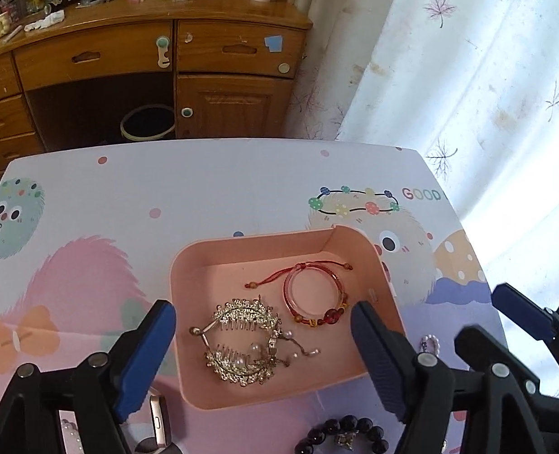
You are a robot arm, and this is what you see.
Q: From the camera, how far is the surface at [205, 63]?
A: 62.7 cm.
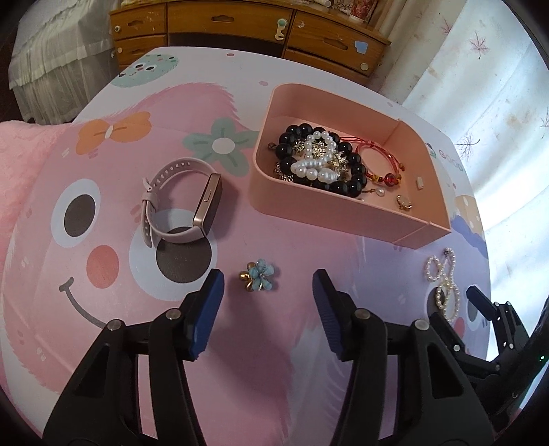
Q: From the camera, how far is the surface at [275, 262]?
A: 15.0 cm.
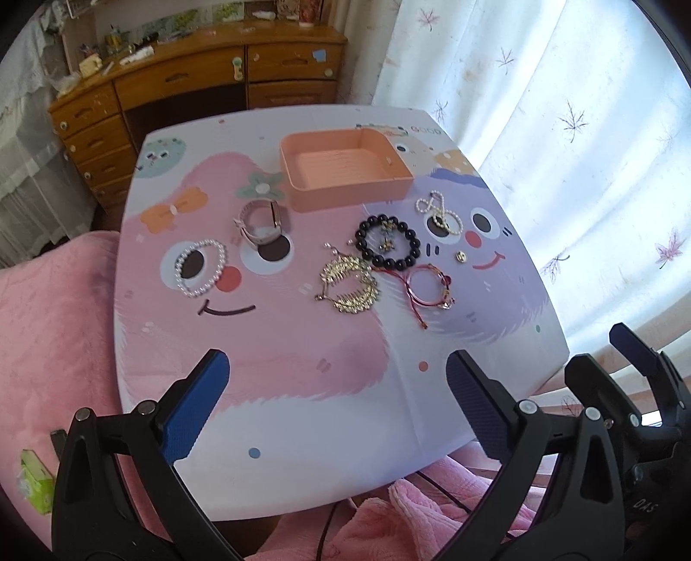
Q: From the camera, how far is the surface at [549, 138]?
A: 29.1 cm.
